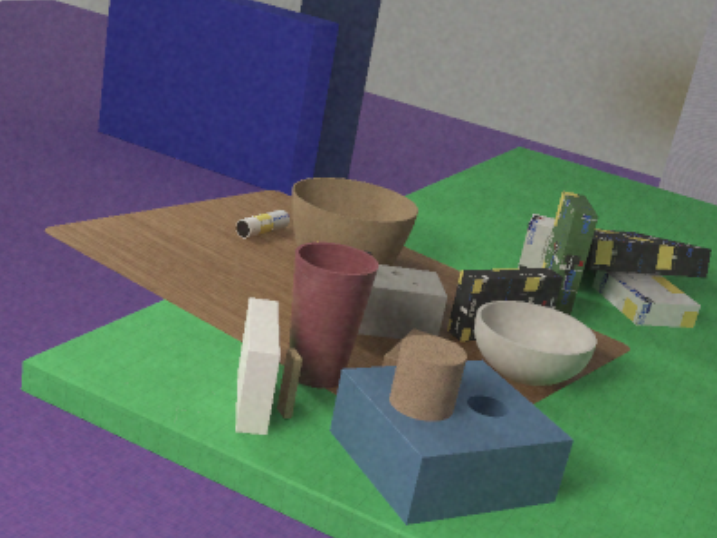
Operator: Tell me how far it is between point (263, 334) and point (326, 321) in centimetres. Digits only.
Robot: 7
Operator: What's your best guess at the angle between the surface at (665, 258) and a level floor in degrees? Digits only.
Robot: 76
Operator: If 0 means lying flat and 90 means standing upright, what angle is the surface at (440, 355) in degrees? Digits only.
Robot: 1
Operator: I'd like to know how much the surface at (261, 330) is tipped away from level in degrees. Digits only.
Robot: 0
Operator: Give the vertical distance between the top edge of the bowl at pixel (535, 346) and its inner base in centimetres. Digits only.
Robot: 4
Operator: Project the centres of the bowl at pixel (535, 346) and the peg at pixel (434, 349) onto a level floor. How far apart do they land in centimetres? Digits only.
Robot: 24
